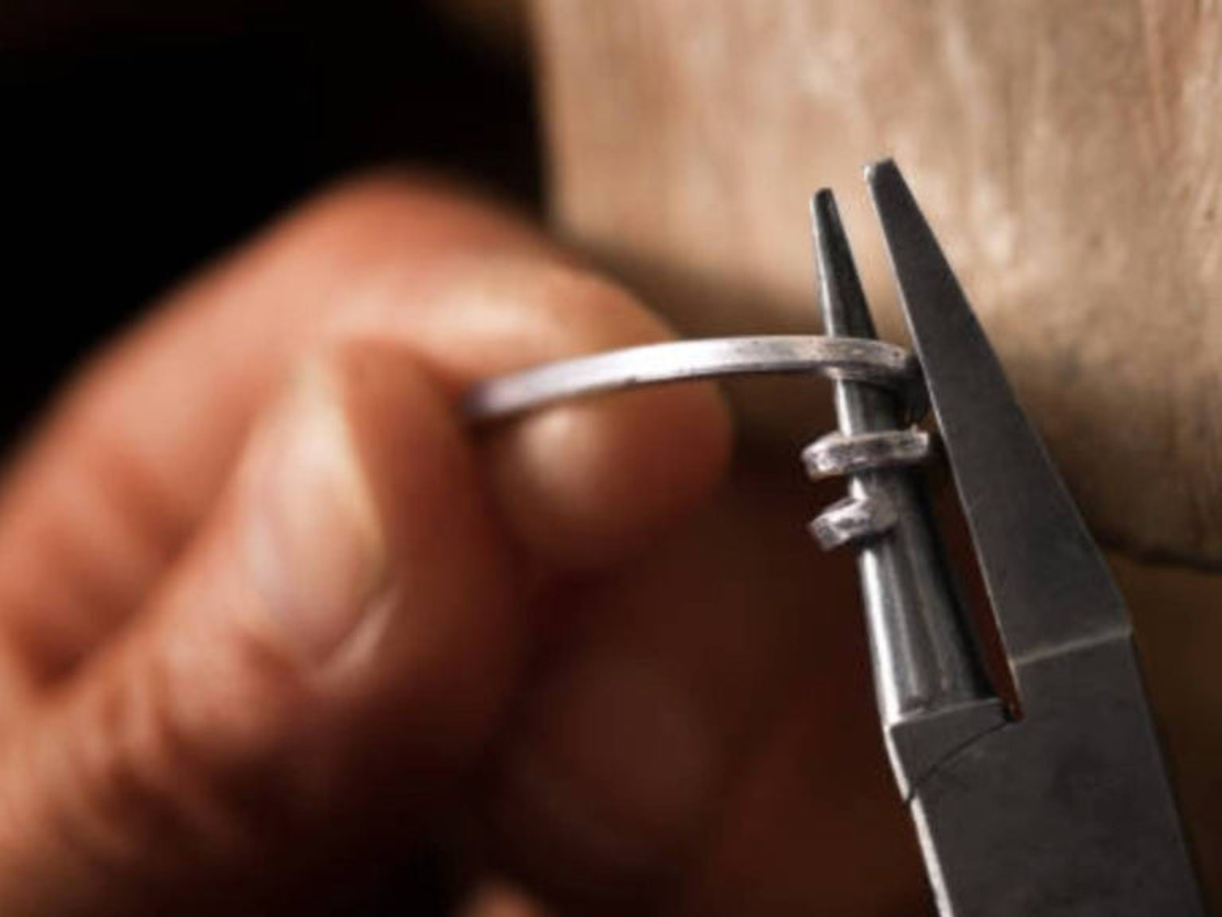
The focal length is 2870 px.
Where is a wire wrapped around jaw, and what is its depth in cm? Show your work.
Pixel: (743, 362)
Endpoints: (470, 390), (926, 433)
Size in pixels = √((926 - 470)² + (433 - 390)²) = 458 px
Actual size ≈ 2.3 cm
Distance = focal length · actual size / size in pixels = 2870 · 2.3 / 458 = 14.4 cm
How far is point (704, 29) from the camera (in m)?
0.168
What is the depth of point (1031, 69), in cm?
14.7
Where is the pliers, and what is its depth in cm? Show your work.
Pixel: (1054, 618)
Endpoints: (871, 169), (1085, 913)
Size in pixels = √((1085 - 871)² + (913 - 169)²) = 774 px
Actual size ≈ 3.7 cm
Distance = focal length · actual size / size in pixels = 2870 · 3.7 / 774 = 13.7 cm
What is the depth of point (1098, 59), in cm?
14.4
